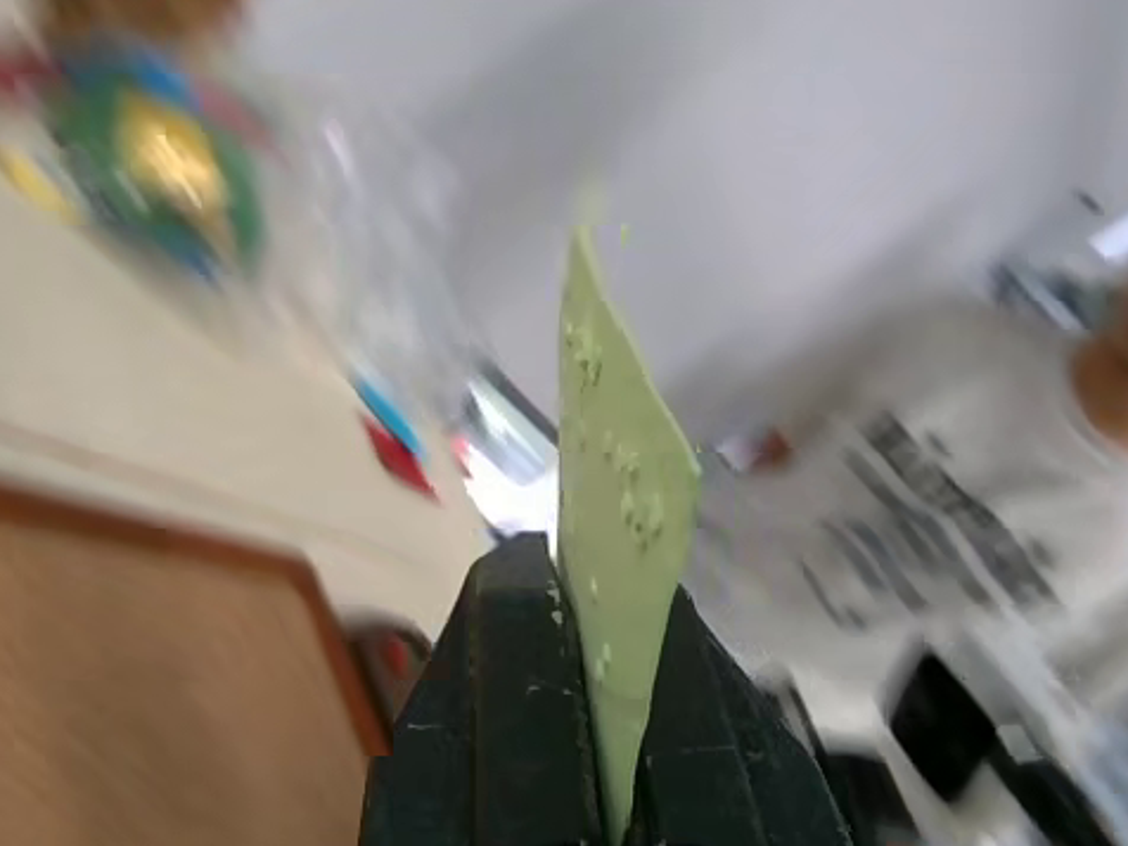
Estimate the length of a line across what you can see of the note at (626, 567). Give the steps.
Actual size ≈ 3.4 cm
Opposite edges: (621, 833), (631, 342)
Apparent size = √((631 - 621)² + (833 - 342)²) = 491 px
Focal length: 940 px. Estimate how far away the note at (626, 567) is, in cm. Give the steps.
Distance = focal length · actual size / apparent size = 940 · 3.4 / 491 = 6.5 cm
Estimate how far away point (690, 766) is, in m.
0.063
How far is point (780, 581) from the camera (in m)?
0.979
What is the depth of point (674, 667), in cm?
7.0
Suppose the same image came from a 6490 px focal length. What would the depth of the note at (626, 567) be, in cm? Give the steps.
Distance = focal length · actual size / apparent size = 6490 · 3.4 / 491 = 44.9 cm
